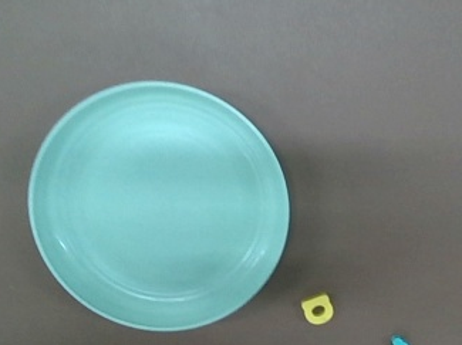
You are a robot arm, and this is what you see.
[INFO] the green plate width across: 19.8 centimetres.
